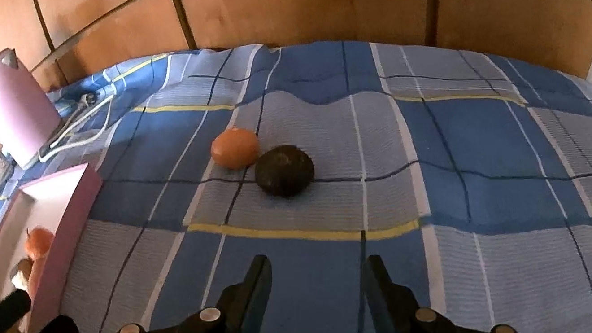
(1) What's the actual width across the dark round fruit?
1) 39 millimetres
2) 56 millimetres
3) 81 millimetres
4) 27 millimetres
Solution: 1)
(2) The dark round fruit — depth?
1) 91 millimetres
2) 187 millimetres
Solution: 2)
